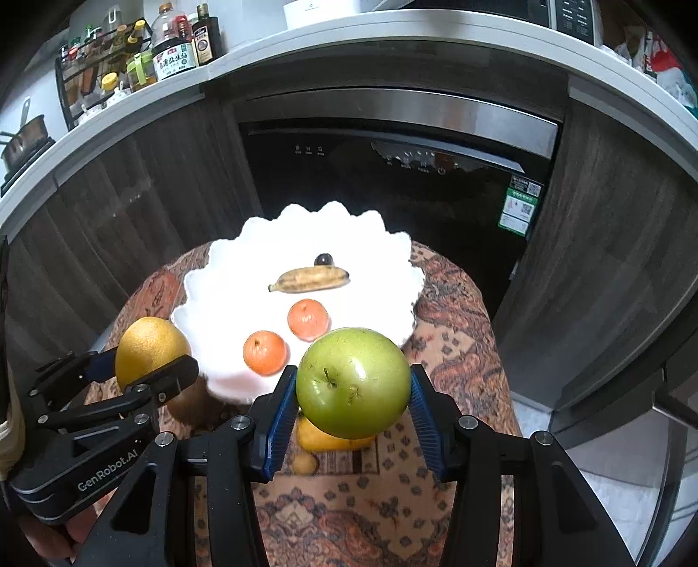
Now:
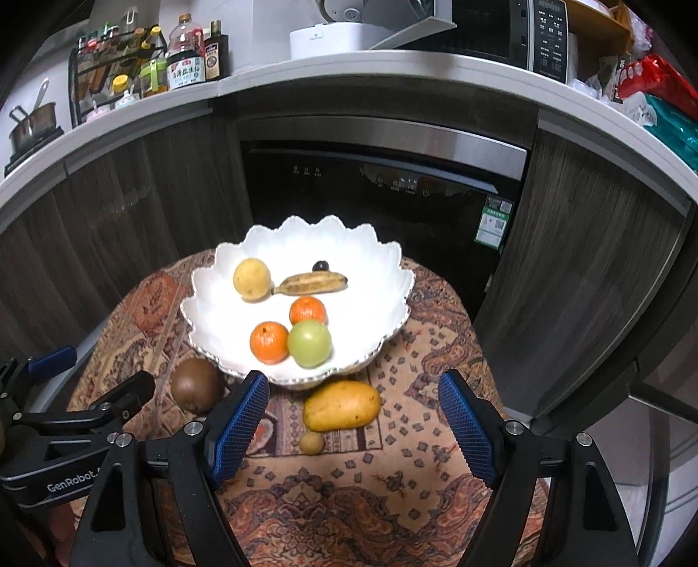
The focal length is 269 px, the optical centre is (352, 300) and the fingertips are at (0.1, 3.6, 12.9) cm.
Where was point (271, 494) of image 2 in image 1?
[265, 511]
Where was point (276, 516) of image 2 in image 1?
[269, 532]
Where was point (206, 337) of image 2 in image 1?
[197, 350]
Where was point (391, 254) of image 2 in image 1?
[399, 246]
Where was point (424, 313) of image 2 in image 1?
[437, 314]
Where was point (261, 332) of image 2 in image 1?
[253, 344]
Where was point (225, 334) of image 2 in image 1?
[218, 345]
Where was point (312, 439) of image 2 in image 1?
[306, 459]
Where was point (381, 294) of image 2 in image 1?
[387, 291]
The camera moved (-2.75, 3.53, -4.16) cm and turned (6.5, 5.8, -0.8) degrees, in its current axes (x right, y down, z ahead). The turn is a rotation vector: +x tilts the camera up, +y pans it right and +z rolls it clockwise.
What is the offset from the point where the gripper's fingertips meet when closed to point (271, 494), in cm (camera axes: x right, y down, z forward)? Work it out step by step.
Match in image 1: (265, 511)
Lens distortion: too large to triangulate
Depth ≈ 19.4 cm
Right of the camera ≈ -7.5 cm
Down from the camera ≈ 18.1 cm
Offset = (right, down, depth) - fingertips = (-7.5, 18.1, 19.4) - (0.1, 3.6, 12.9) = (-7.6, 14.5, 6.5) cm
If I closed now, would that point be between the fingertips? no
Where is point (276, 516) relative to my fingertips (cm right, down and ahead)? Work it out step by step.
Match in image 1: (269, 532)
Lens distortion: too large to triangulate
Depth ≈ 17.8 cm
Right of the camera ≈ -6.9 cm
Down from the camera ≈ 19.5 cm
Offset = (right, down, depth) - fingertips = (-6.9, 19.5, 17.8) - (0.1, 3.6, 12.9) = (-7.0, 15.9, 4.9) cm
If I closed now, would that point be between the fingertips? no
